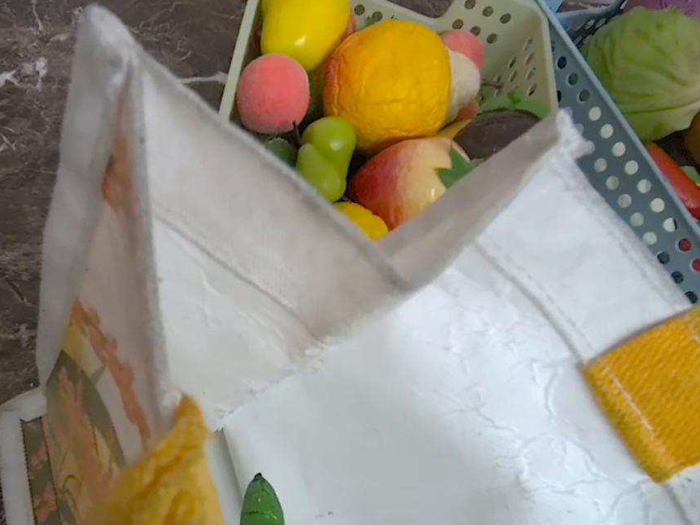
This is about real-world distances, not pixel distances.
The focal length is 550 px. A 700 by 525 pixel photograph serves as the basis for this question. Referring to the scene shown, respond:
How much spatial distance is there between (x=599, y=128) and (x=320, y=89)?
0.210 m

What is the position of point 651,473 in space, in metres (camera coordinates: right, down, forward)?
(0.096, 0.066, 0.198)

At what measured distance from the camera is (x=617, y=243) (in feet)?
0.620

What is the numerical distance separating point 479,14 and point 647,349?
1.124 feet

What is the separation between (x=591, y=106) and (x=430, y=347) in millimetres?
298

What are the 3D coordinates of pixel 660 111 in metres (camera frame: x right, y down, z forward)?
(0.229, -0.103, 0.508)

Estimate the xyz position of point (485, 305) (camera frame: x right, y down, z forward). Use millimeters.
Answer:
(44, 15, 206)

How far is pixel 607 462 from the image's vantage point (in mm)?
207

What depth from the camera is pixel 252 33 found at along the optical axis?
35.2 centimetres

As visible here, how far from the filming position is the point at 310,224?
125 mm

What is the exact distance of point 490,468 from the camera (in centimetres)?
22.8

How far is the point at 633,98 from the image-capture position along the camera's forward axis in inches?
19.83

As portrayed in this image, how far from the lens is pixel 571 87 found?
465 mm

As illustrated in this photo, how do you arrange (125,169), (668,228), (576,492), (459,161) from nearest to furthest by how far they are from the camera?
(125,169), (576,492), (459,161), (668,228)

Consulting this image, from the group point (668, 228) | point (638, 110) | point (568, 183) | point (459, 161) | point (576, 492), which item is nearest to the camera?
point (568, 183)

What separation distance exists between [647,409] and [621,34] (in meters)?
0.382

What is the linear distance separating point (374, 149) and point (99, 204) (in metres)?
0.262

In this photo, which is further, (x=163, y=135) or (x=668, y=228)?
(x=668, y=228)

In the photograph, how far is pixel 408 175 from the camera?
0.318 m

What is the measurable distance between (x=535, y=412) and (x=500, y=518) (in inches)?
1.98

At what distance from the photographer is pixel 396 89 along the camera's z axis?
342 mm

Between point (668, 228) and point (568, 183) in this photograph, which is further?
point (668, 228)

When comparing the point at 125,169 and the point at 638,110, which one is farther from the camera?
the point at 638,110
